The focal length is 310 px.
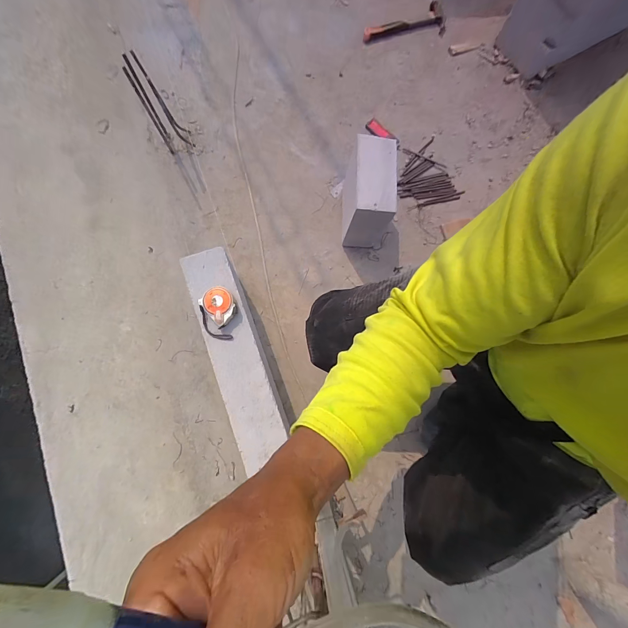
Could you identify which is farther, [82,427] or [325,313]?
[82,427]

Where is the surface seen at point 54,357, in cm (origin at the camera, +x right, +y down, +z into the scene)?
(-72.6, 12.1, 85.5)

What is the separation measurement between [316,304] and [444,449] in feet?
1.13

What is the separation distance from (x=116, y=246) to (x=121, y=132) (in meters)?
0.39

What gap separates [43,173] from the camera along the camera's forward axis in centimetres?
98.5

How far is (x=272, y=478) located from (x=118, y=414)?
33.68 inches

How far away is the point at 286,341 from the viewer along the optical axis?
2.847ft

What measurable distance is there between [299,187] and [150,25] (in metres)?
0.82

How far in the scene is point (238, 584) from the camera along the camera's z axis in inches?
4.54

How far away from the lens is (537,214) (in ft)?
0.58

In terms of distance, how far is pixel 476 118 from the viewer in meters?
1.04

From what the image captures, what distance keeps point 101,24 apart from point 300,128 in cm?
83.6

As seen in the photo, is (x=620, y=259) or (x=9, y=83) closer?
(x=620, y=259)

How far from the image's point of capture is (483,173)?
1.01 metres

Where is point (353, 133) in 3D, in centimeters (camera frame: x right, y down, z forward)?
(12.9, -59.3, 100.4)

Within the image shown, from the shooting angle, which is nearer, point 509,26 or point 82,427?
point 82,427

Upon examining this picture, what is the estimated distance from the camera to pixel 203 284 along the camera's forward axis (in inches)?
26.39

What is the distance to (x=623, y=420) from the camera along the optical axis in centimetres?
20.5

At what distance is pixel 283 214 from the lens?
93.2cm

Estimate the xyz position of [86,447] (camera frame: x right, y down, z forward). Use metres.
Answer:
(-0.604, 0.355, 0.810)

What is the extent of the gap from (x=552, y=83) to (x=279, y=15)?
0.98m

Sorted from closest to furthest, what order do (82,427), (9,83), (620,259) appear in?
(620,259), (82,427), (9,83)

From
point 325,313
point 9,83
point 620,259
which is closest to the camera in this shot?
point 620,259
